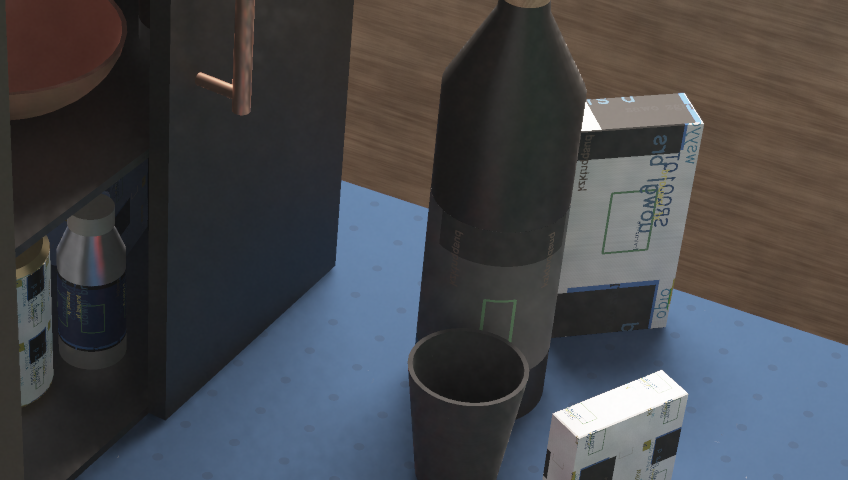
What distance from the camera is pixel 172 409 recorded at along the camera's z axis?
1.367 m

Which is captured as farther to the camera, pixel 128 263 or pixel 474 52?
pixel 128 263

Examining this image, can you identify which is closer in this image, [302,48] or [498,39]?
[498,39]

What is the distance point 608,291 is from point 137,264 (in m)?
0.327

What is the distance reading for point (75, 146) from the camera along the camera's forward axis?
1.247m

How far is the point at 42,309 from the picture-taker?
52.18 inches

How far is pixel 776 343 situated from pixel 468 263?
0.280 metres

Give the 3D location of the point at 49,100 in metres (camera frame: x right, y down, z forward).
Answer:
(-0.215, -0.080, 1.226)

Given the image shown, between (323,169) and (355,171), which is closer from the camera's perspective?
(323,169)

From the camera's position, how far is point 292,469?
1341 millimetres

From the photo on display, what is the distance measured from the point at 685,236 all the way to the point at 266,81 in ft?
2.016

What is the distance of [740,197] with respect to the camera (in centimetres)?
179.0

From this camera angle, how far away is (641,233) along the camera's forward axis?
1432mm

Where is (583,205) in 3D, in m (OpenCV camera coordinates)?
(0.105, -0.023, 1.405)

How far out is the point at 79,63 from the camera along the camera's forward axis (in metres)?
1.304

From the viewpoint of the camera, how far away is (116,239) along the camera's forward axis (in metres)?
1.354

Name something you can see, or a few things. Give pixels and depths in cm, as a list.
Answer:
- cup [463,426]: 128.3 cm
- bottle [92,288]: 135.5 cm

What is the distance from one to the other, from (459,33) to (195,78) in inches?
24.04
